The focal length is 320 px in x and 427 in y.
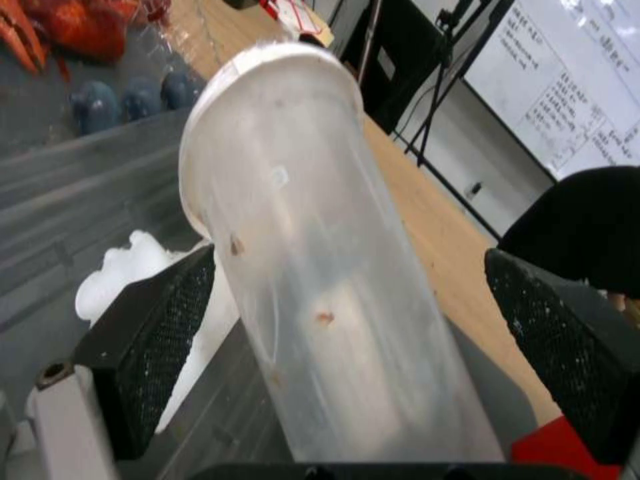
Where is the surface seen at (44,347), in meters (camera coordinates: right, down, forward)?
(-0.090, 0.027, 0.104)

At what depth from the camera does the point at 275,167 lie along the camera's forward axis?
4.69 inches

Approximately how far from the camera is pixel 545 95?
1.906m

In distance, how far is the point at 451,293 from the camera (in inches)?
12.66

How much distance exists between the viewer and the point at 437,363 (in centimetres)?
10.6

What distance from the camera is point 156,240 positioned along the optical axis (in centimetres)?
15.0

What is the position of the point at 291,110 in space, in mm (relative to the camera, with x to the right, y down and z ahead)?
(-11, -37, 125)

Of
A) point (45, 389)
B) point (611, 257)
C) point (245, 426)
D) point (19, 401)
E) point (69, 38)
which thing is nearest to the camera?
point (45, 389)

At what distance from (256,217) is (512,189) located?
2670mm

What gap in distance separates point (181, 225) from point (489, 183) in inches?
102.66

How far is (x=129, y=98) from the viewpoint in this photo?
176 millimetres

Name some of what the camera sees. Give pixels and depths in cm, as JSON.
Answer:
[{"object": "crumpled white scrap", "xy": [133, 267], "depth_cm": 13.7}, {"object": "translucent plastic cup", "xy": [300, 201], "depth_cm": 11.6}]

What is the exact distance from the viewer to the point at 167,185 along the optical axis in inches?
6.71

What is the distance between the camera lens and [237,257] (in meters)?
0.124

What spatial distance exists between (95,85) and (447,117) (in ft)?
7.957

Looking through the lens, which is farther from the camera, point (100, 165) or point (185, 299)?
point (100, 165)

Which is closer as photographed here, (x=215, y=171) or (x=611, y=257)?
(x=215, y=171)
